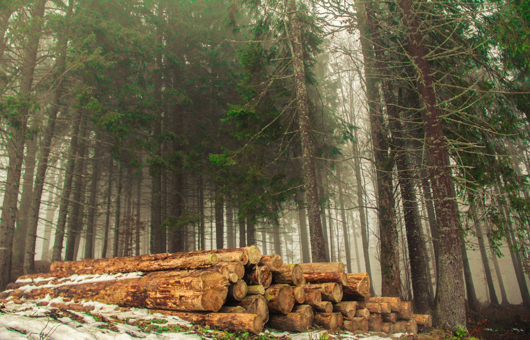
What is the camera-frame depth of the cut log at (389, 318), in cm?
657.8
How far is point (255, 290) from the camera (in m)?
5.133
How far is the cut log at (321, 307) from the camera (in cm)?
562.1
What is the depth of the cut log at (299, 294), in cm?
552.0
